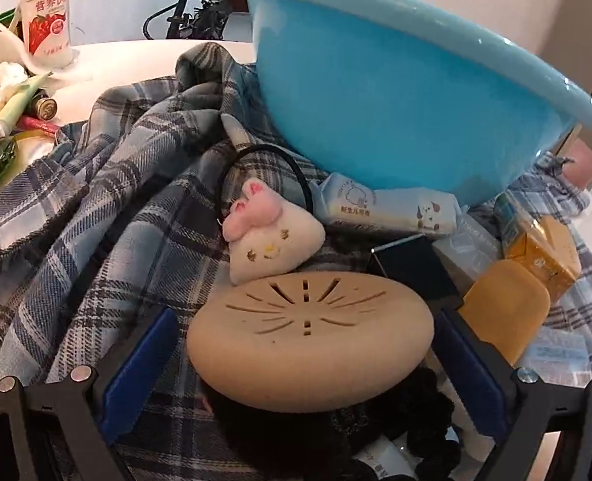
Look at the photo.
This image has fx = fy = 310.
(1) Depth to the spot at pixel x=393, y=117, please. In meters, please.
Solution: The camera is 0.126 meters from the spot at pixel x=393, y=117.
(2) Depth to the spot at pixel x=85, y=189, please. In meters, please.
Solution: The camera is 0.104 meters from the spot at pixel x=85, y=189.
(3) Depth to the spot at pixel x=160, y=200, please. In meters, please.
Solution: The camera is 0.124 meters from the spot at pixel x=160, y=200.
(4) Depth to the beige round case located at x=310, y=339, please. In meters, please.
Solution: The camera is 0.072 meters from the beige round case located at x=310, y=339.
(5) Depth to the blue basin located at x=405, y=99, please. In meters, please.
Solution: The camera is 0.114 meters from the blue basin located at x=405, y=99.
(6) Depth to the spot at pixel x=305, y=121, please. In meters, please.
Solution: The camera is 0.162 meters from the spot at pixel x=305, y=121.
